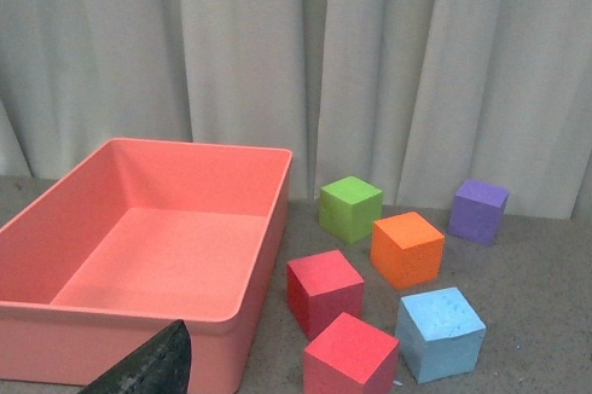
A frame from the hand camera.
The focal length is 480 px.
Operator: Straight-line distance, gripper fingertips to the red cube seen at (350, 361)? No need to be exact. Reply in plain English.
Robot: Straight-line range from the fingertips to the red cube seen at (350, 361): 30 centimetres.
